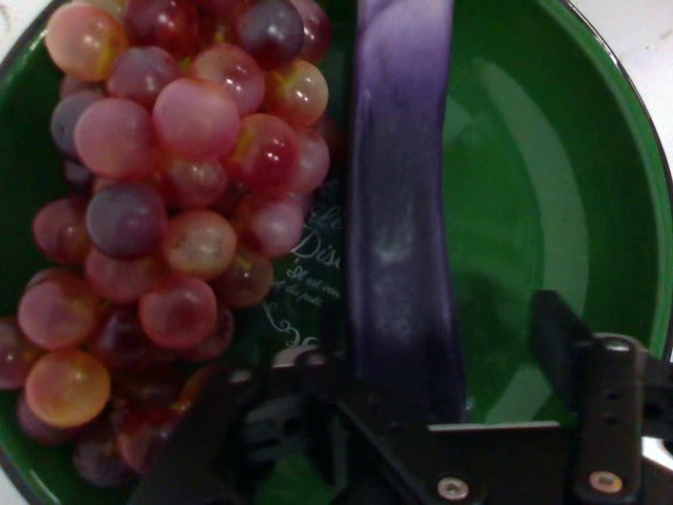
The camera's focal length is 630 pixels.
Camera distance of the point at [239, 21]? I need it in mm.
186
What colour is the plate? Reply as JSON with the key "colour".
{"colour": "green"}
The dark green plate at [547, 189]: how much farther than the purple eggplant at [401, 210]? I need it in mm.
35
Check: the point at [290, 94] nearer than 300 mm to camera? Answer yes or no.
Yes
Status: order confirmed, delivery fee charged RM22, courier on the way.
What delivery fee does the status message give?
The delivery fee is RM22.
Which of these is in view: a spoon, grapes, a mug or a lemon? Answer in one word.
Grapes
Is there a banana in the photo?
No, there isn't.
